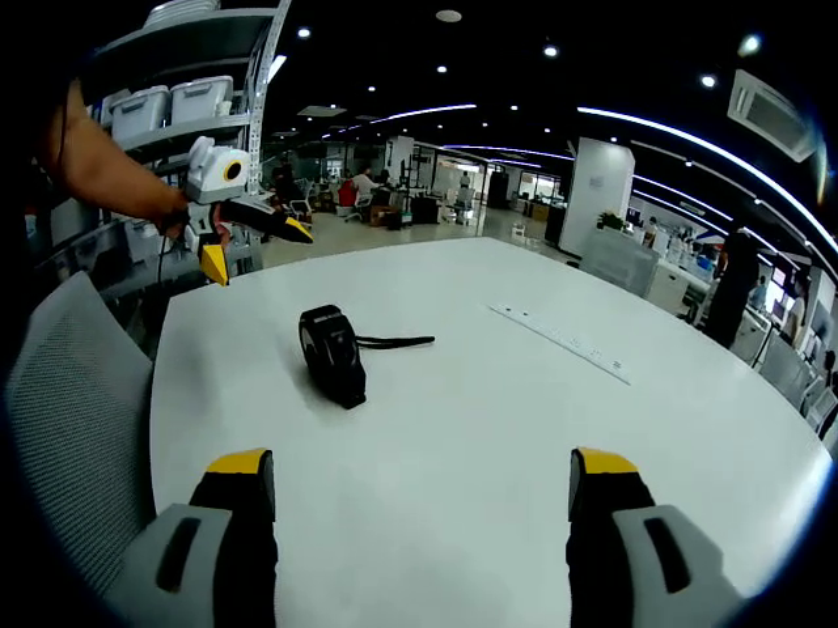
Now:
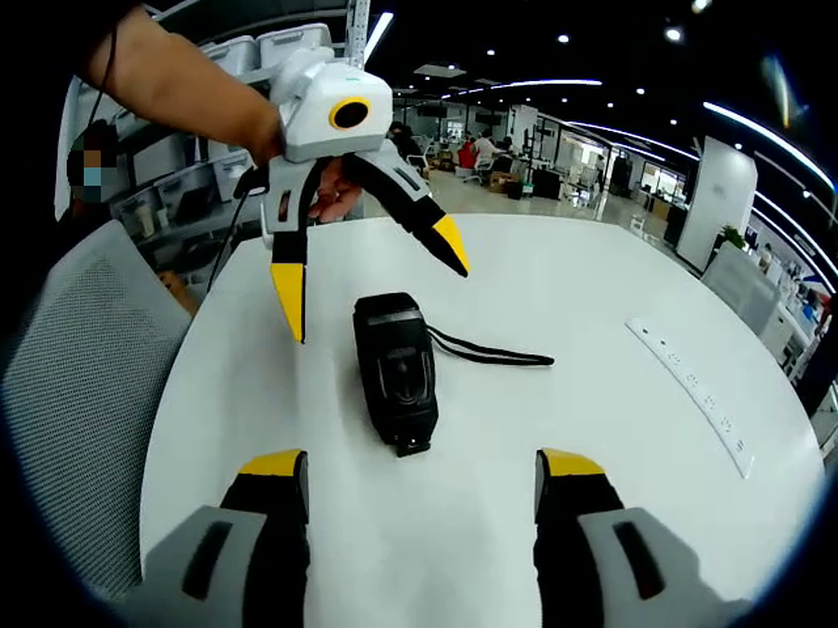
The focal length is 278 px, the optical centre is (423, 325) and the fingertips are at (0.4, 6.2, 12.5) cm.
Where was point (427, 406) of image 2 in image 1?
[358, 366]
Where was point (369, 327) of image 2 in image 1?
[316, 324]
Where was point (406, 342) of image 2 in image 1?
[339, 327]
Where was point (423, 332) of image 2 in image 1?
[347, 324]
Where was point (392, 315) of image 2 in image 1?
[328, 316]
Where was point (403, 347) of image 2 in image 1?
[338, 330]
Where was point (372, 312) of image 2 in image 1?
[315, 316]
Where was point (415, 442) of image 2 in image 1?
[356, 395]
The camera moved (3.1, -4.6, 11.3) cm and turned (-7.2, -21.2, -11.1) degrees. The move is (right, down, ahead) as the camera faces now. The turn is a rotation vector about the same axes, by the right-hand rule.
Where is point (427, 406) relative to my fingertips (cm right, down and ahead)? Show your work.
Match in image 1: (358, 366)
Lens distortion: small
Without the rotation = (358, 366) rotated by (7.2, 21.2, 11.1) degrees = (459, 327)
Parallax in y = 327 - 406 = -79 px
Pixels from centre = 327 - 325 = 2 px
Depth = (focal length * move down - pixels from centre * move ahead) / parallax = (278 * (-4.6) - 2 * 11.3) / (-79) = (-1278.8 - 22.6) / (-79) = -1301.4 / (-79) = 16.5 cm
Right of the camera ~ 0.2 cm
Down from the camera ~ 5.0 cm
Offset = (right, down, depth) - fingertips = (0.2, 5.0, 16.5) - (0.4, 6.2, 12.5) = (-0.2, -1.2, 4.0) cm
Between the fingers? no
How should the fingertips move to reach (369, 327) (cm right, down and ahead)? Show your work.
Match in image 1: (316, 324)
Lens distortion: too large to triangulate
Depth ~ 15.9 cm
Right of the camera = (x - centre x) * depth / focal length = (369 - 423) * 15.9 / 278 = -3.1 cm
Down from the camera = (y - centre y) * depth / focal length = (327 - 325) * 15.9 / 278 = 0.1 cm
Offset = (right, down, depth) - fingertips = (-3.1, 0.1, 15.9) - (0.4, 6.2, 12.5) = (-3.5, -6.1, 3.4) cm
Between the fingers? no
